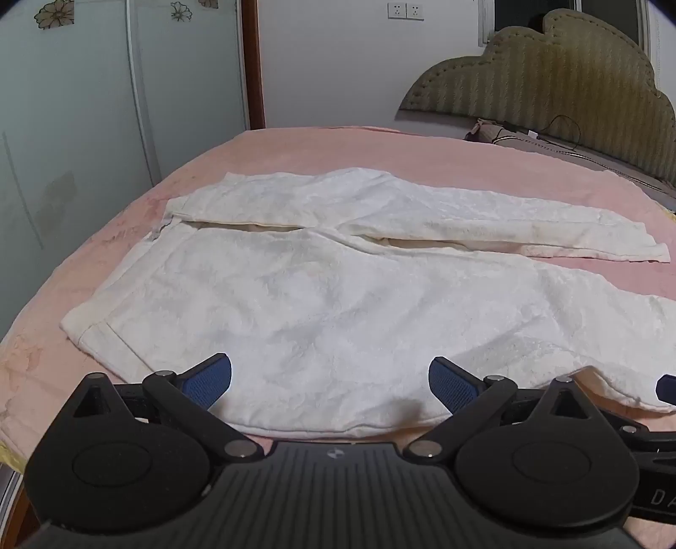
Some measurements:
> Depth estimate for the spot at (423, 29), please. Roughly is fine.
That's 114 centimetres.
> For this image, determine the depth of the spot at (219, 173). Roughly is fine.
The spot at (219, 173) sits about 53 centimetres away.
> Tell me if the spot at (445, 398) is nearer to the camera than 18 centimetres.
Yes.
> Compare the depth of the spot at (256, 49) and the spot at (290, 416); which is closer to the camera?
I'd say the spot at (290, 416).
